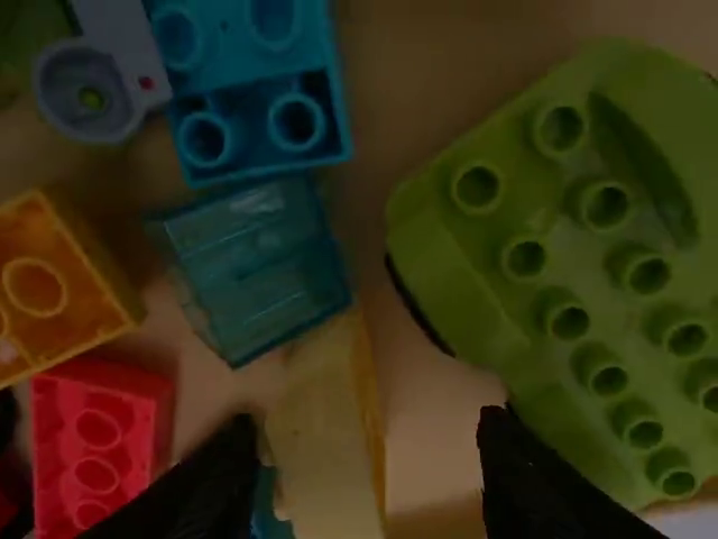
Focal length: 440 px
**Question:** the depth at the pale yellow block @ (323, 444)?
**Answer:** 8.5 cm

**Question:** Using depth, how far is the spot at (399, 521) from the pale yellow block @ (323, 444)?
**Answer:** 6.8 cm

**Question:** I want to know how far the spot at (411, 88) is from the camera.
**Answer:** 9.1 cm

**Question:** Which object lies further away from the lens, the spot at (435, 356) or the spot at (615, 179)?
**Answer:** the spot at (435, 356)

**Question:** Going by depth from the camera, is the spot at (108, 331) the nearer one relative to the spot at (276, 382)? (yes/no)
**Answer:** yes

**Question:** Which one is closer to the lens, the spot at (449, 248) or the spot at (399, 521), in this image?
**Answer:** the spot at (449, 248)

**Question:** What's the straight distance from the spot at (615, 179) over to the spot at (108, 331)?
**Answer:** 10.1 cm

